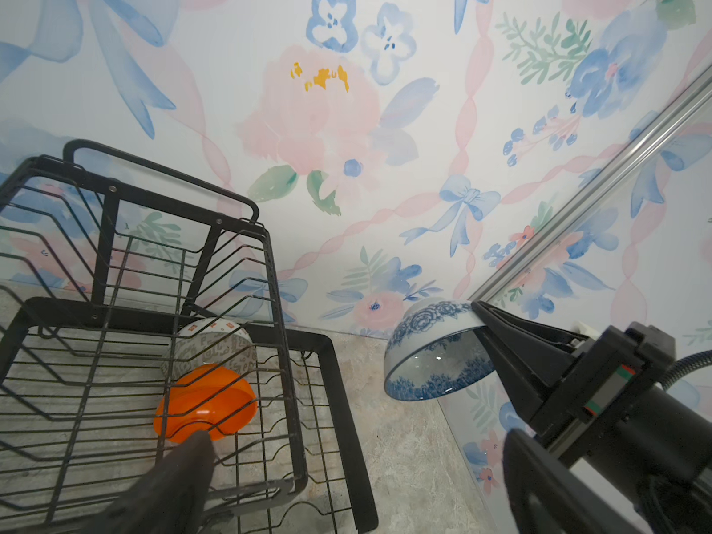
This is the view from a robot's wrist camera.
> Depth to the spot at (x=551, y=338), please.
0.209 m
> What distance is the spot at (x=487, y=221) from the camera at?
0.623 m
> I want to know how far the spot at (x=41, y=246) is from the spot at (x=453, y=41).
0.603 m
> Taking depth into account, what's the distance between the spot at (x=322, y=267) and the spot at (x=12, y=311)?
0.424 m
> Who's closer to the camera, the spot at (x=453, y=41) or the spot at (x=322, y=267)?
the spot at (x=453, y=41)
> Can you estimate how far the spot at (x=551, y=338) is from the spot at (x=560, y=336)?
0.006 m
